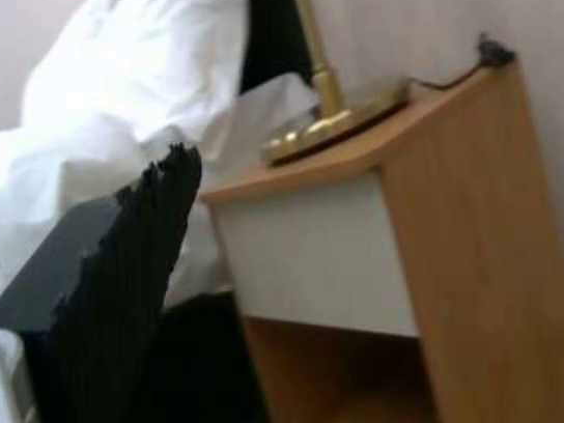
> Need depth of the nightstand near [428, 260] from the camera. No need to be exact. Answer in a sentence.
That's 532mm.
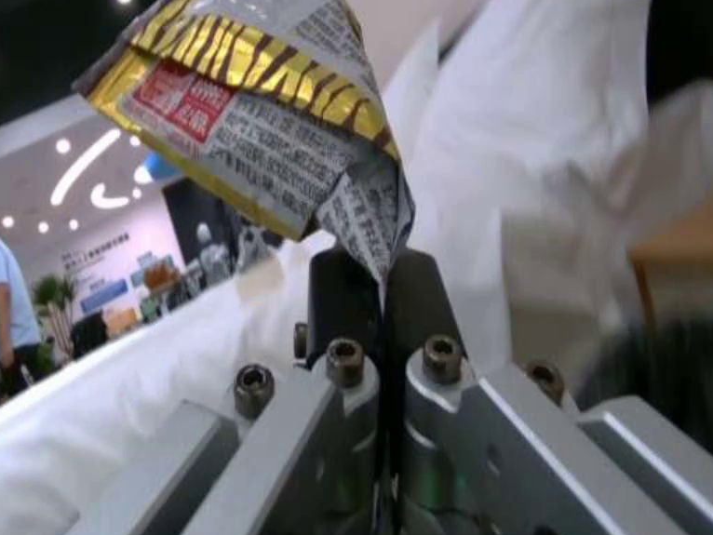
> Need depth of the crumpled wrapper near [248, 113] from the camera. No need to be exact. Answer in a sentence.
That's 120mm.
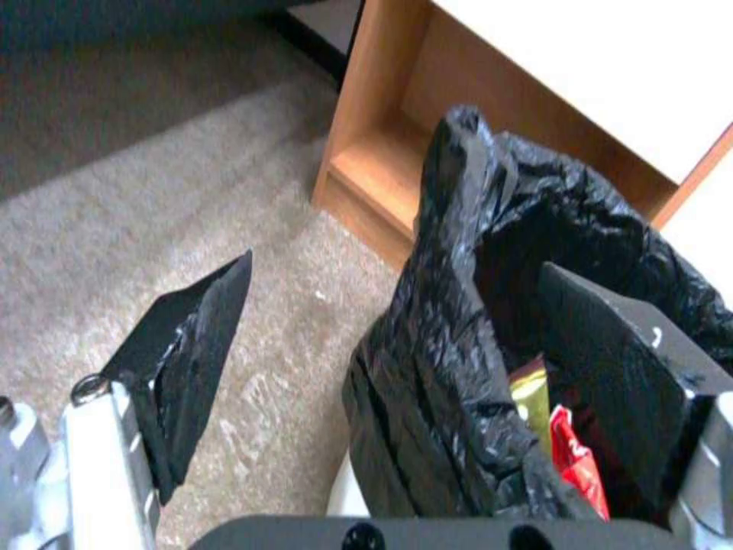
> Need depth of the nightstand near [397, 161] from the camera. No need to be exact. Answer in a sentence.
That's 636mm.
